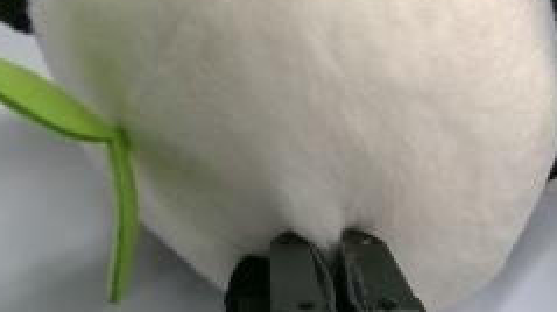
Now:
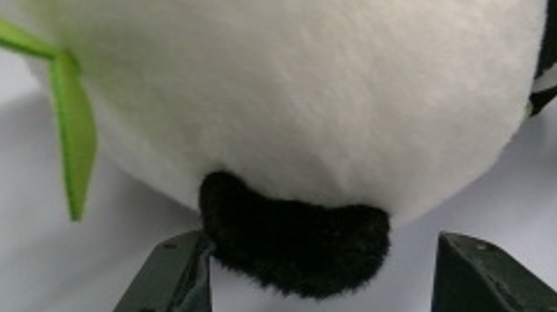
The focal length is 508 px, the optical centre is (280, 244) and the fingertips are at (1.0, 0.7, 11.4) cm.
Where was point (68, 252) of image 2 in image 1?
[62, 284]
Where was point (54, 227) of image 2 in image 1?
[52, 254]
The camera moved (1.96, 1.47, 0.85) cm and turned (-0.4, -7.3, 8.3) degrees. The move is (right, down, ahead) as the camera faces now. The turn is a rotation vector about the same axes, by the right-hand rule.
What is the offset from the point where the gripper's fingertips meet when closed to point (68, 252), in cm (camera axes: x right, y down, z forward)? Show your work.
Match in image 1: (62, 284)
Lens distortion: small
Without the rotation = (62, 284) rotated by (0.4, 7.3, -8.3) degrees = (142, 304)
Disparity in x = 142 - 68 = 74 px
Pixels from centre = 142 - 280 = -138 px
Depth = (focal length × move right - pixels from centre × move ahead) / disparity = (508 × 1.96 - (-138) × 0.85) / 74 = (995.68 - (-117.3)) / 74 = 1112.98 / 74 = 15.0 cm
Right of the camera = (x - centre x) × depth / focal length = (68 - 280) × 15.0 / 508 = -6.3 cm
Down from the camera = (y - centre y) × depth / focal length = (252 - 244) × 15.0 / 508 = 0.2 cm
From the fingertips = (right, down, depth) - fingertips = (-6.3, 0.2, 15.0) - (1.0, 0.7, 11.4) = (-7.3, -0.5, 3.6) cm
Would closing now pinch that exact spot? no
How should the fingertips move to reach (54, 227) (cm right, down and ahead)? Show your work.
Match in image 1: (52, 254)
Lens distortion: small
Without the rotation = (52, 254) rotated by (0.4, 7.3, -8.3) degrees = (129, 277)
Disparity in x = 129 - 54 = 75 px
Pixels from centre = 129 - 280 = -151 px
Depth = (focal length × move right - pixels from centre × move ahead) / disparity = (508 × 1.96 - (-151) × 0.85) / 75 = (995.68 - (-128.35)) / 75 = 1124.03 / 75 = 15.0 cm
Right of the camera = (x - centre x) × depth / focal length = (54 - 280) × 15.0 / 508 = -6.7 cm
Down from the camera = (y - centre y) × depth / focal length = (227 - 244) × 15.0 / 508 = -0.5 cm
From the fingertips = (right, down, depth) - fingertips = (-6.7, -0.5, 15.0) - (1.0, 0.7, 11.4) = (-7.7, -1.2, 3.6) cm
Would closing now pinch that exact spot? no
